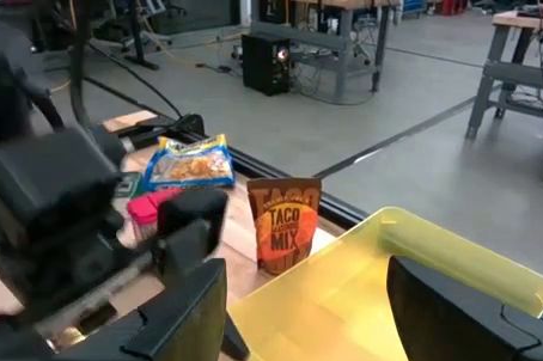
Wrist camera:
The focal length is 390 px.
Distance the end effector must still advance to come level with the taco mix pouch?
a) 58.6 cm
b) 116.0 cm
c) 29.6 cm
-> c)
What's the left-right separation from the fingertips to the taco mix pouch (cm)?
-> left: 0.6 cm
